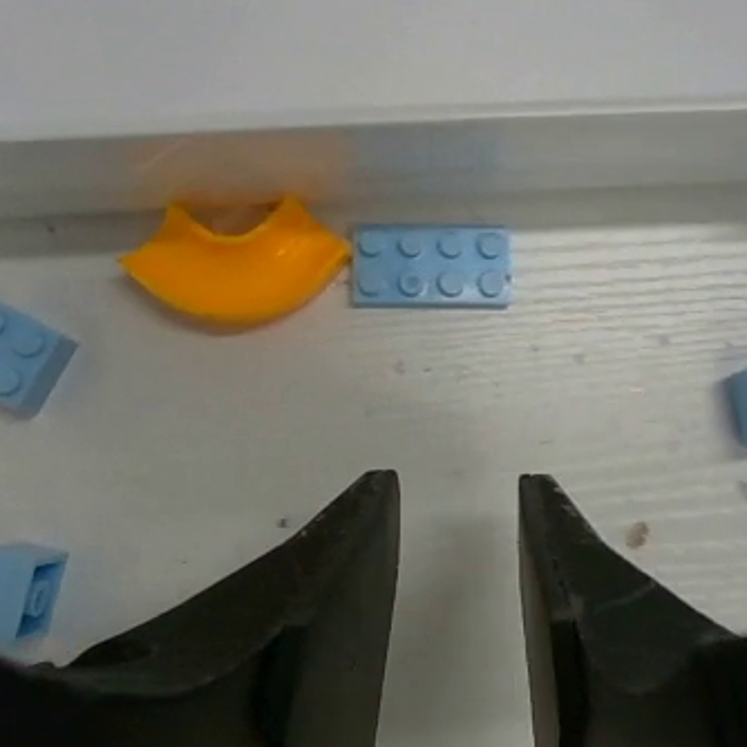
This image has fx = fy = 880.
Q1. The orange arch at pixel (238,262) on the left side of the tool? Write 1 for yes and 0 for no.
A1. 1

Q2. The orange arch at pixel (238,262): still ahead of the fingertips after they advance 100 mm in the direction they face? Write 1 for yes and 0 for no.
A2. 0

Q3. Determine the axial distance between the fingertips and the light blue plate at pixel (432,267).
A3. About 2.0 in.

